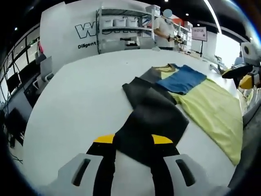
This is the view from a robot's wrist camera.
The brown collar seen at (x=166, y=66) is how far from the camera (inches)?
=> 15.4 inches
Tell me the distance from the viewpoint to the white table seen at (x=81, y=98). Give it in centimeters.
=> 20.5 centimeters
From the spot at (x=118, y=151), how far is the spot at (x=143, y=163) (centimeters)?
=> 3.9 centimeters
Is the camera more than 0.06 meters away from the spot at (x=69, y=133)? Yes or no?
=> yes
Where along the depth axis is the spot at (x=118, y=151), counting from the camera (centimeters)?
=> 10.6 centimeters
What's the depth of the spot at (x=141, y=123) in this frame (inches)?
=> 5.3 inches
